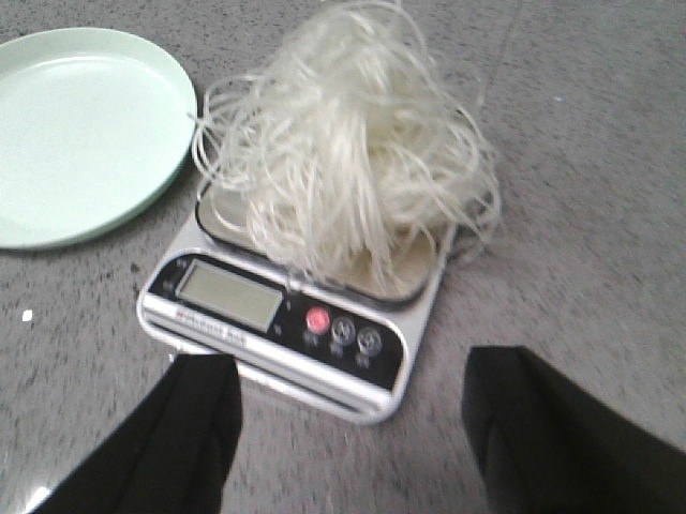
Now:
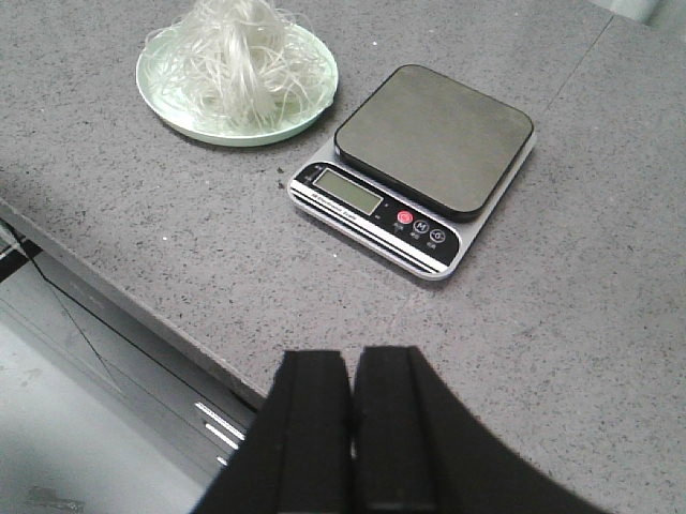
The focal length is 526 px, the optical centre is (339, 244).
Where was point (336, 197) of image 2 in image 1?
[212, 309]
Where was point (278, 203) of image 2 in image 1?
[135, 327]
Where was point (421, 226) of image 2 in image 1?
[344, 330]
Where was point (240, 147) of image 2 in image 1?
[71, 245]
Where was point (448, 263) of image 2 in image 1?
[391, 387]
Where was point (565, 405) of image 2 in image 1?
out of view
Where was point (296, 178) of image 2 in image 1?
[151, 289]
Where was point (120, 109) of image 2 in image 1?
out of view
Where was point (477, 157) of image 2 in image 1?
hidden
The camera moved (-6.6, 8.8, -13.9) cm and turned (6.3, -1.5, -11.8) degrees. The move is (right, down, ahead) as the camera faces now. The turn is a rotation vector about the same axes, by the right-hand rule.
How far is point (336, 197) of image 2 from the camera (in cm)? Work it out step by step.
In image 1: (212, 309)
Lens distortion: small
With the camera's turn undone = (212, 309) rotated by (-6.3, 1.5, 11.8) degrees = (208, 341)
Parallax in y = 341 − 197 = 144 px
Pixels from centre = 341 − 244 = 97 px
Depth = (focal length × move down − pixels from centre × move ahead) ÷ parallax = (526 × 8.8 − 97 × (-13.9)) ÷ 144 = (4628.8 − (-1348.3)) ÷ 144 = 5977.1 ÷ 144 = 41.5 cm
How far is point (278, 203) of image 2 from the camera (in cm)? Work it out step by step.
In image 1: (135, 327)
Lens distortion: small
With the camera's turn undone = (135, 327) rotated by (-6.3, 1.5, 11.8) degrees = (128, 343)
Parallax in x = 128 − 278 = -150 px
Pixels from centre = 128 − 339 = -211 px
Depth = (focal length × move right − pixels from centre × move ahead) ÷ parallax = (526 × (-6.6) − (-211) × (-13.9)) ÷ (-150) = (-3471.6 − 2932.9) ÷ (-150) = -6404.5 ÷ (-150) = 42.7 cm
